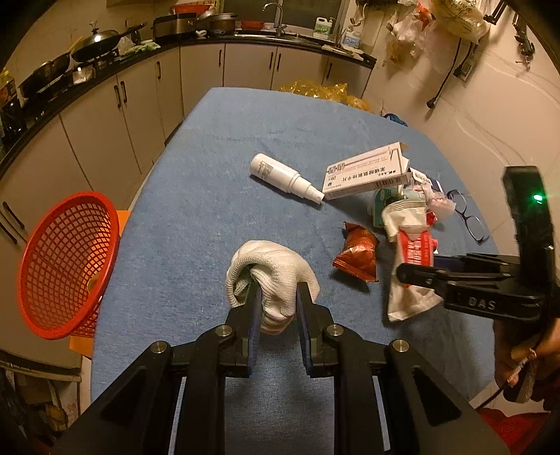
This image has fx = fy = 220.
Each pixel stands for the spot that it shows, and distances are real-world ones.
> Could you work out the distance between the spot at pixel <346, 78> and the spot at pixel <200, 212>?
1633 millimeters
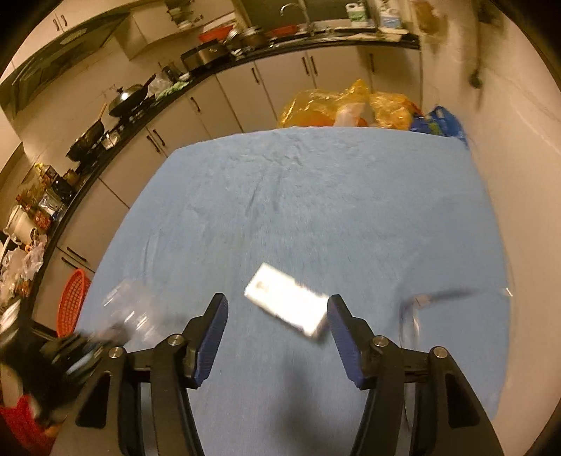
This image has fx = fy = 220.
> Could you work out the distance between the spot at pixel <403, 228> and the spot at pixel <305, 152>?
210 millimeters
